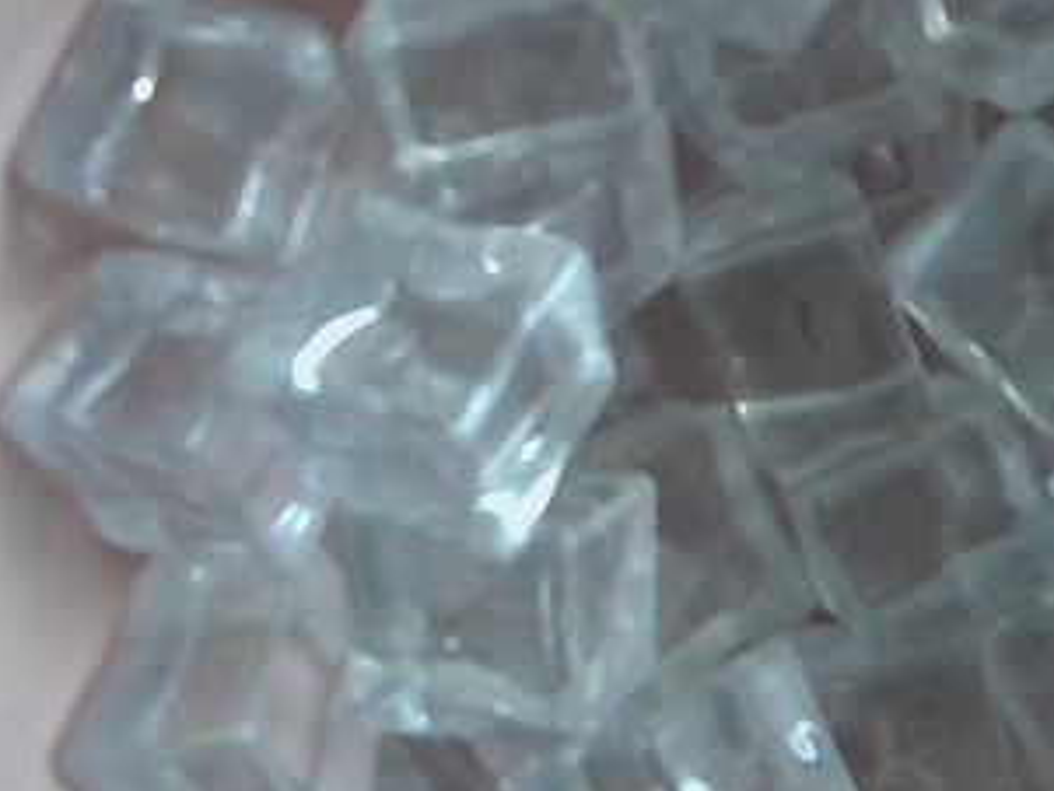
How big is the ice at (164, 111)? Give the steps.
Actual size ≈ 2.3 cm
Edges: (53, 81), (326, 156)
Size in pixels = √((326 − 53)² + (156 − 81)²) = 283 px
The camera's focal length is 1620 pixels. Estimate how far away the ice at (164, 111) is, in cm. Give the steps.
Distance = focal length × actual size ÷ size in pixels = 1620 × 2.3 ÷ 283 = 13.2 cm
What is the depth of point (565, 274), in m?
0.143
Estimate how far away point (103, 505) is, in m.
0.141
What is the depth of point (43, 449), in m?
0.136
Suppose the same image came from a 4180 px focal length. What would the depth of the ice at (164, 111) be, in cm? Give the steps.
Distance = focal length × actual size ÷ size in pixels = 4180 × 2.3 ÷ 283 = 34.0 cm
